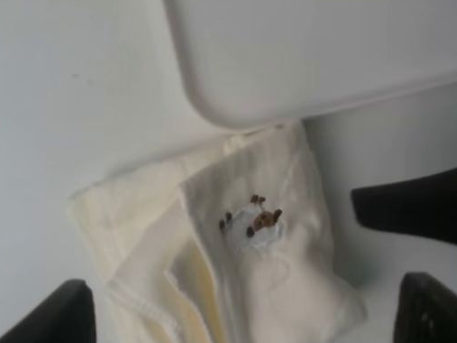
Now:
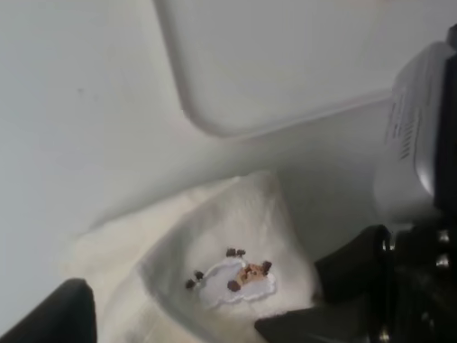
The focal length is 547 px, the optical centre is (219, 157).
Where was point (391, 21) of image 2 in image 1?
[414, 9]
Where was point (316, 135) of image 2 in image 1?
[328, 129]
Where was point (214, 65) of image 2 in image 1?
[221, 50]
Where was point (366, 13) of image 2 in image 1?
[388, 0]
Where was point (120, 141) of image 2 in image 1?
[118, 128]
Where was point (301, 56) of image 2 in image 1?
[316, 43]
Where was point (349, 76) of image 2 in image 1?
[366, 67]
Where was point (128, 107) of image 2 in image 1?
[127, 92]
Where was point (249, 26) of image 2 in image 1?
[261, 9]
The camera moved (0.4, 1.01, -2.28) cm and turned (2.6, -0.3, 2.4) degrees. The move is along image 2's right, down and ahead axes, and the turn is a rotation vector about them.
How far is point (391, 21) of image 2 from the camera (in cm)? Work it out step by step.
Same point in image 1: (414, 9)
Lens distortion: small
Corrected for the turn = (414, 9) rotated by (-2.6, 0.3, -2.4) degrees = (409, 27)
Disparity in x = 409 - 391 = 18 px
Pixels from centre = 409 - 219 = 190 px
Depth = (focal length * move right - pixels from centre * move ahead) / disparity = (547 * 0.4 - 190 * (-2.28)) / 18 = (218.8 - (-433.2)) / 18 = 652 / 18 = 36.2 cm
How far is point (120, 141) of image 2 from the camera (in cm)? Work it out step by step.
Same point in image 1: (118, 128)
Lens distortion: small
Corrected for the turn = (118, 128) rotated by (-2.6, 0.3, -2.4) degrees = (120, 157)
Disparity in y = 157 - 141 = 16 px
Pixels from centre = 157 - 157 = 0 px
Depth = (focal length * move down - pixels from centre * move ahead) / disparity = (547 * 1.01 - 0 * (-2.28)) / 16 = (552.47 - 0) / 16 = 552.47 / 16 = 34.5 cm
